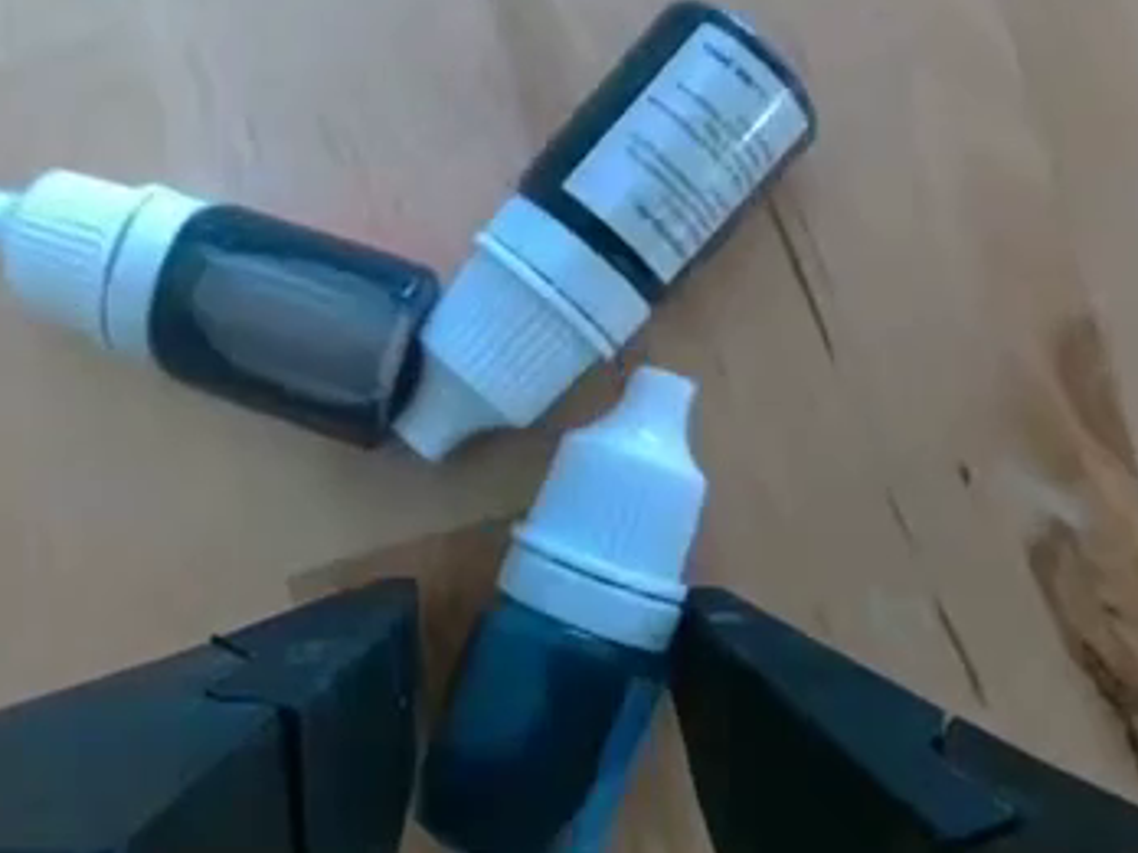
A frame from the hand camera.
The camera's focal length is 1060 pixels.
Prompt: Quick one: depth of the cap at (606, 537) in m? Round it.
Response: 0.10 m.

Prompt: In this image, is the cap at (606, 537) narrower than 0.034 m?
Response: Yes.

